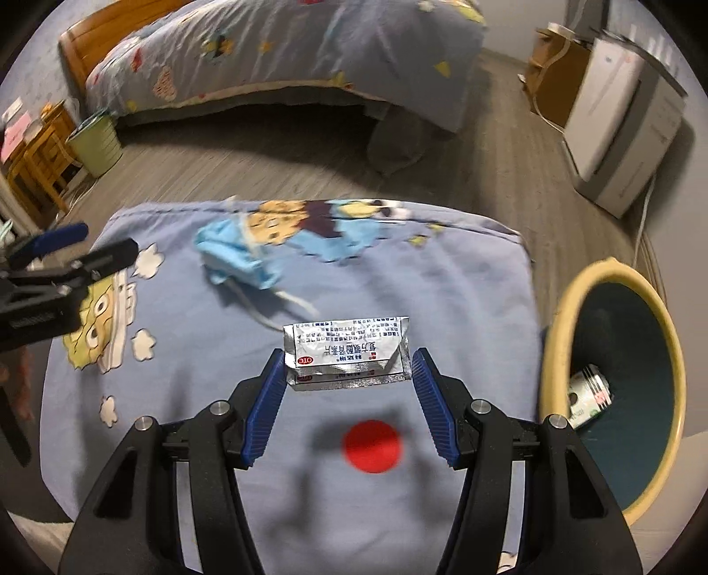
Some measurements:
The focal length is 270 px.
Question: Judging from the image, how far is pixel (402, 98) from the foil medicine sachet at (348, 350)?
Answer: 51.5 centimeters

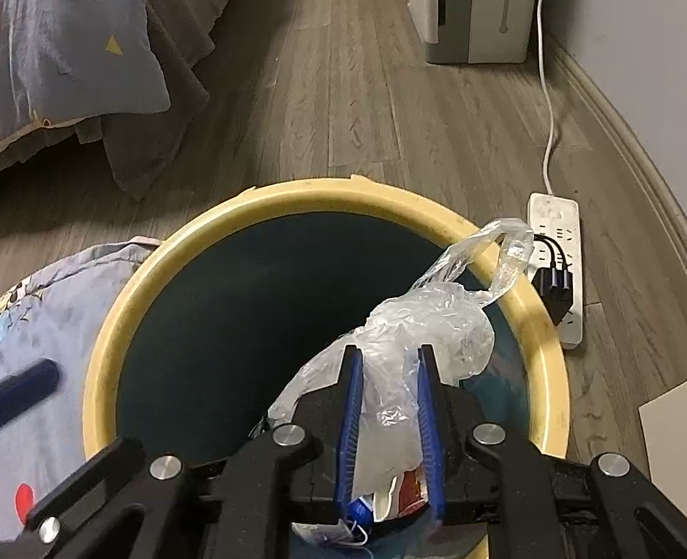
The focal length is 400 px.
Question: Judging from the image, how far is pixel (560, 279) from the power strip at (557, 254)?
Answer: 5.0 centimeters

